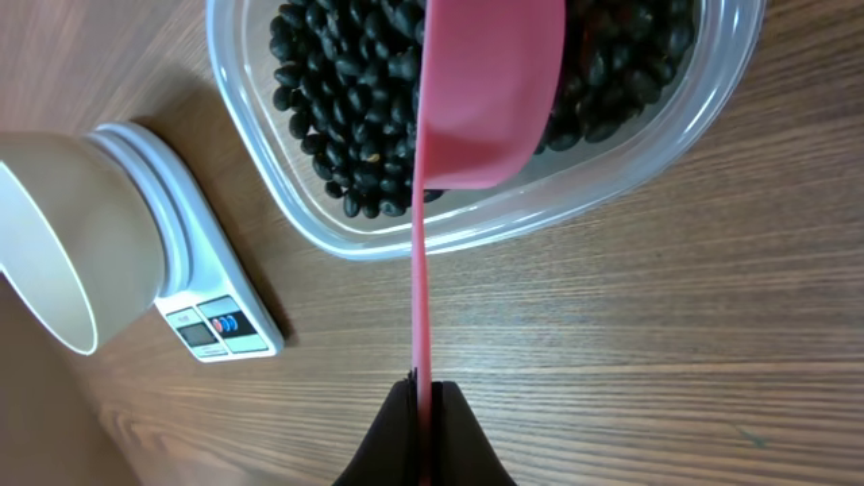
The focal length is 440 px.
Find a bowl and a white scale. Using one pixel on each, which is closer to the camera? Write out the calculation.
Bowl: pixel (571, 180), depth ≈ 11.5 cm
White scale: pixel (208, 303), depth ≈ 36.1 cm
Comparison: 11.5 < 36.1
Closer to the camera: bowl
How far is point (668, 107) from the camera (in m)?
0.096
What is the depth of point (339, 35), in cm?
15.3
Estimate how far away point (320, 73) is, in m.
0.166
